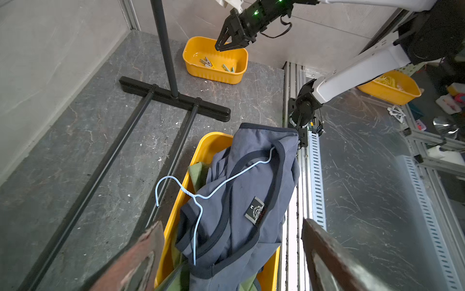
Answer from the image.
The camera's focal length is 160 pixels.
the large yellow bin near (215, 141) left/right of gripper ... left
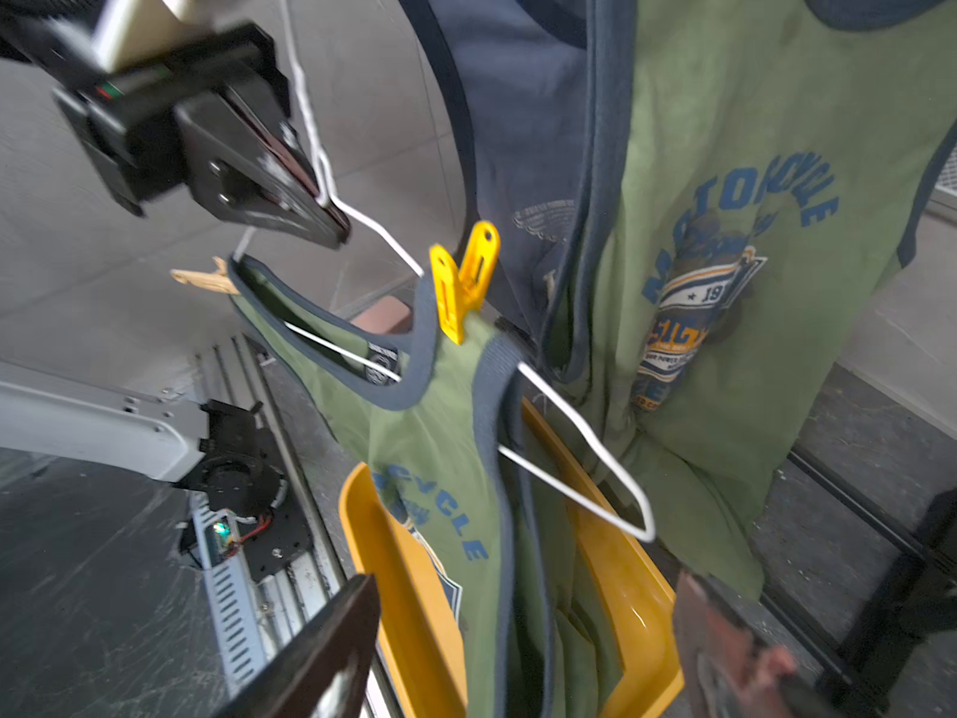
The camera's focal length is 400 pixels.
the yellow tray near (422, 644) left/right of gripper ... left
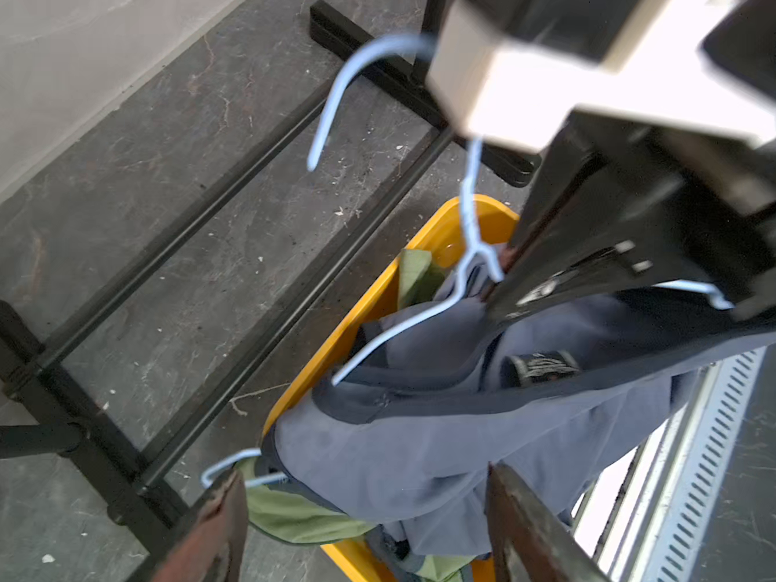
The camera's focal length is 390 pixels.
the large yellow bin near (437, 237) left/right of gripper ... right
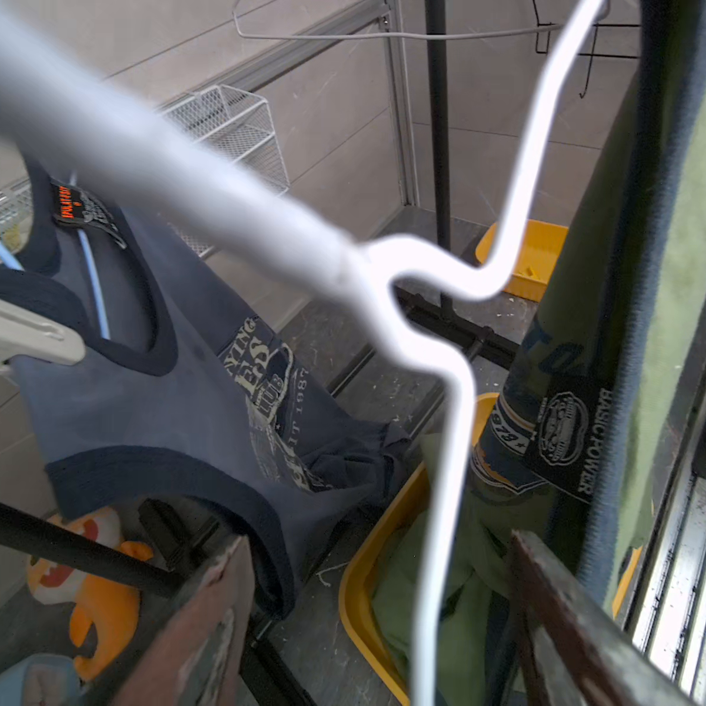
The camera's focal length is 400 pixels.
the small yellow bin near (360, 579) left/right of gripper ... left
